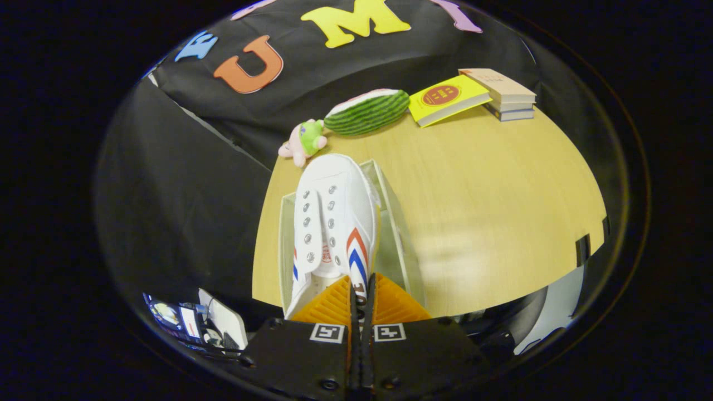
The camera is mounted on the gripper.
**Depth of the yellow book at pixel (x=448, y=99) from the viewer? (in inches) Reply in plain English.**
It's 15.9 inches away.

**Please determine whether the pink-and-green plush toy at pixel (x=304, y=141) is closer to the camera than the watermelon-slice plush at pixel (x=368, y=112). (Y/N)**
N

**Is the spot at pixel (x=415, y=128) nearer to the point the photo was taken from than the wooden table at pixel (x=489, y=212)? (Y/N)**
N

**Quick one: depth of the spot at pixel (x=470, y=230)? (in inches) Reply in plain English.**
It's 12.2 inches away.

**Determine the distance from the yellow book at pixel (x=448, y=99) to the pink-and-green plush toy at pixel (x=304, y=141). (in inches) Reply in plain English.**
They're about 19.1 inches apart.

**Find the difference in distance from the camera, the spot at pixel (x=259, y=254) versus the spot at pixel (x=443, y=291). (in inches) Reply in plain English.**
8.7 inches.

